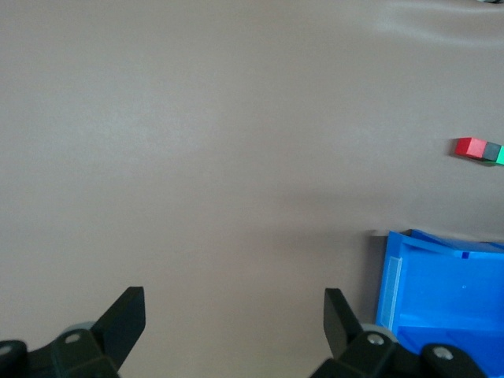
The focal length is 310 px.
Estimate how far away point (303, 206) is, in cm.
63.9
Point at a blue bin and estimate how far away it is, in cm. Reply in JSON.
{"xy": [442, 294], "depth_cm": 66.6}
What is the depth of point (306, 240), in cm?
64.7
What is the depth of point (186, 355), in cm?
66.2
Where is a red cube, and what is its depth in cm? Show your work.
Pixel: (469, 147)
Opposite edges: (468, 156), (473, 138)
Span in pixels = √((473 - 468)² + (156 - 138)²) = 19 px
Physical span ≈ 3.7 cm
Distance = focal length × physical span / span in pixels = 310 × 3.7 / 19 = 60.4 cm
